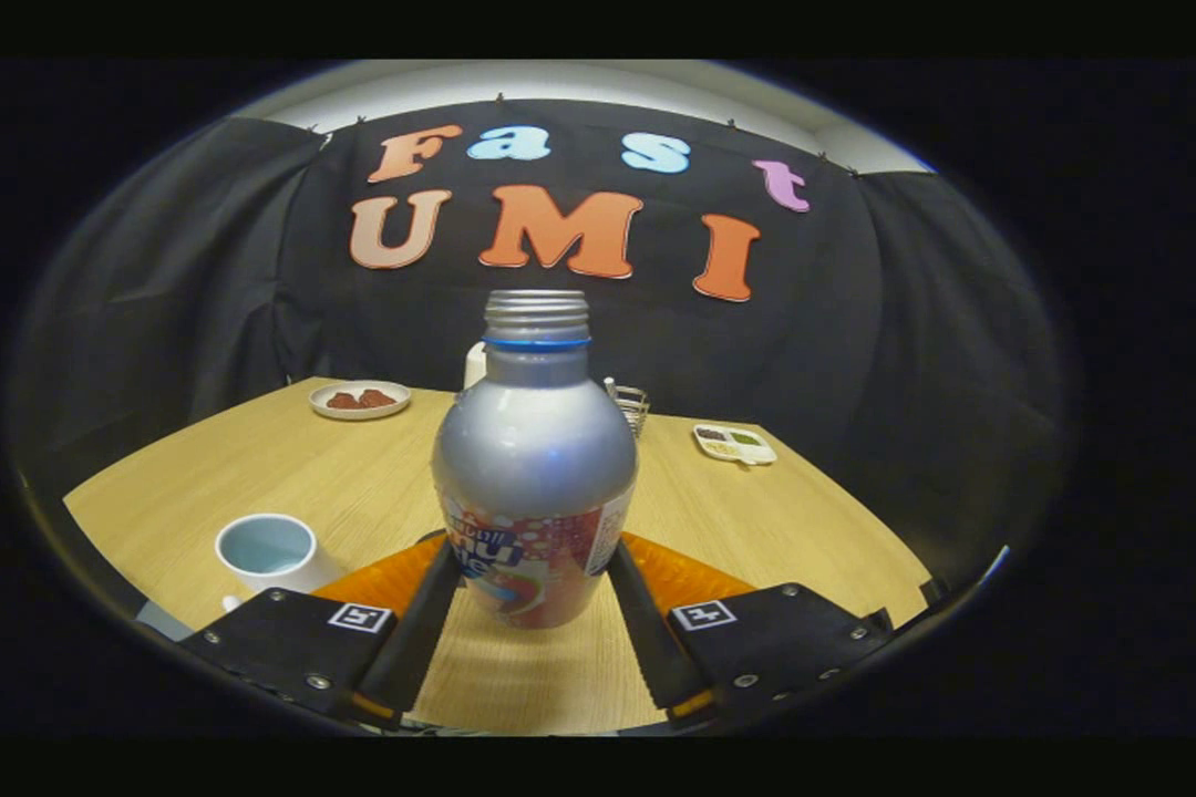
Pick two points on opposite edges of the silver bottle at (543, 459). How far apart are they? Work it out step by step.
True size ≈ 5.6 cm
Opposite edges: (432, 459), (637, 459)
Size in pixels = 637 - 432 = 205 px
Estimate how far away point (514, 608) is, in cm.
13.1
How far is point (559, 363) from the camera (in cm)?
9.5
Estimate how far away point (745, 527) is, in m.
0.360
